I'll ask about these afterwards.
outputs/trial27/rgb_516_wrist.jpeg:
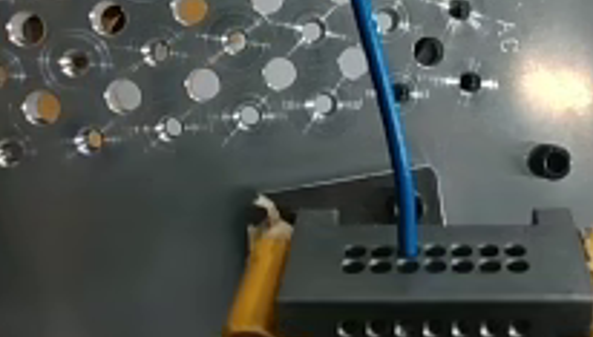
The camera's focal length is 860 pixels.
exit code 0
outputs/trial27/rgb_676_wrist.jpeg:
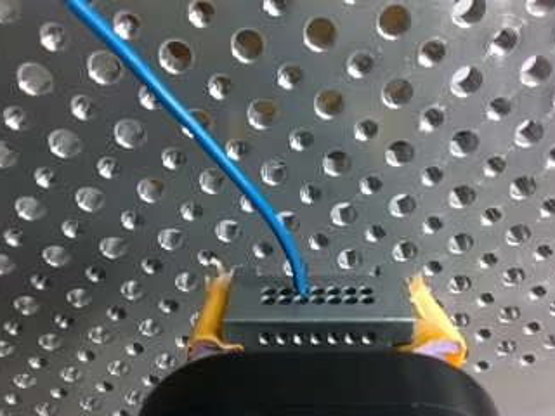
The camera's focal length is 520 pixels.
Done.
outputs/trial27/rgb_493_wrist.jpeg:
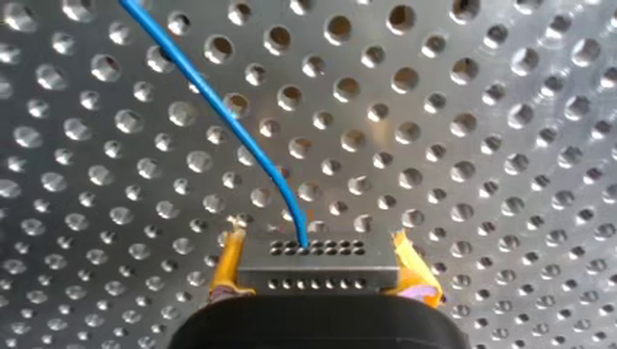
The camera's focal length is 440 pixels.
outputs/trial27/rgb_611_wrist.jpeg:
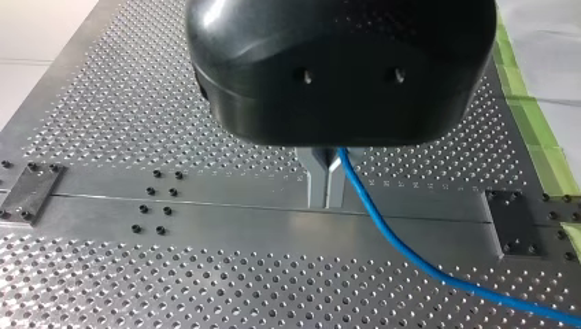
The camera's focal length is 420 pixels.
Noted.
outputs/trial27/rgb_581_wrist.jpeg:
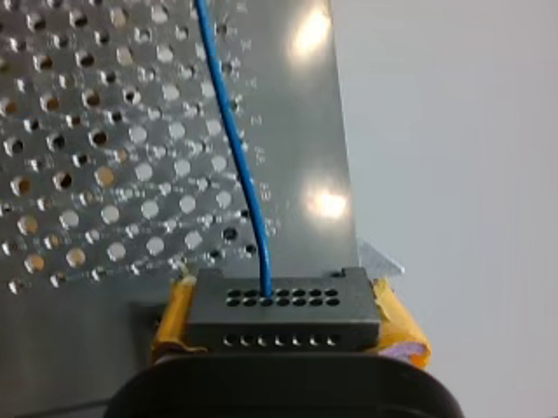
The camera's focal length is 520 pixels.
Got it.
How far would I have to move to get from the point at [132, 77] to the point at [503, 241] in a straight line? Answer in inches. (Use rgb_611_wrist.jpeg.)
Close to 24.5 inches.
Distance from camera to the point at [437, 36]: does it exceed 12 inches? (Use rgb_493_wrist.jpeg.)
no
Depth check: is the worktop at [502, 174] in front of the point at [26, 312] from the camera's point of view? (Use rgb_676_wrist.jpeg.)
yes
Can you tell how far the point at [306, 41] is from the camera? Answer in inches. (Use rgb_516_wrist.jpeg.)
Depth: 9.0 inches.
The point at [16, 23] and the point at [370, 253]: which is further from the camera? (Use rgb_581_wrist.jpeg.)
The point at [370, 253].
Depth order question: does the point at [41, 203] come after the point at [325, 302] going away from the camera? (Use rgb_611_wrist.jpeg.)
yes
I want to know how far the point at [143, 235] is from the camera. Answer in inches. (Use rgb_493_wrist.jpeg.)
7.5 inches from the camera.
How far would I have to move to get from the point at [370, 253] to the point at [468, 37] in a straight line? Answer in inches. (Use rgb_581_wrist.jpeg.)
I get 6.0 inches.
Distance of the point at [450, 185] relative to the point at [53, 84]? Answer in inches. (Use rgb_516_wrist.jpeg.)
The distance is about 4.2 inches.
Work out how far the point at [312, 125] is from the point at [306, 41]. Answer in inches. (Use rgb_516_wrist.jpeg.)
Somewhere around 0.9 inches.
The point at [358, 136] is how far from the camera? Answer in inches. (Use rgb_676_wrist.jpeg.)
It's 6.3 inches away.
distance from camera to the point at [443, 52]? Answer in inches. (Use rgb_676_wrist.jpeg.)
5.8 inches.
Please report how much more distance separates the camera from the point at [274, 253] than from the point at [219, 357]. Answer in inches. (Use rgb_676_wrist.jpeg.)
4.0 inches.
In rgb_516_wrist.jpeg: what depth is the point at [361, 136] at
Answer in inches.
9.1 inches, roughly.
